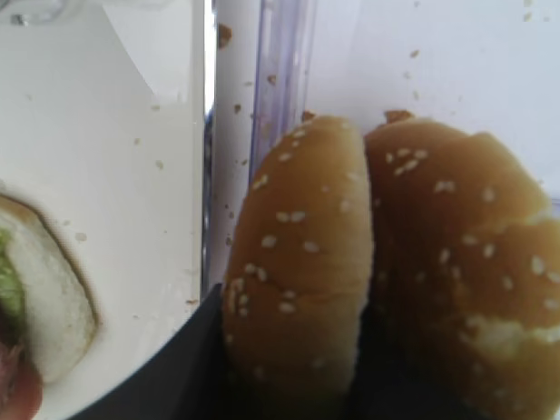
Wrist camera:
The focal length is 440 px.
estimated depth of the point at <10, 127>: 15.5 centimeters
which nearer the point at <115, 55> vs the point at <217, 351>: the point at <217, 351>
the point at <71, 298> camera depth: 17.3 centimeters
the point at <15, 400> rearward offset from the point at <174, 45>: 3.2 centimeters
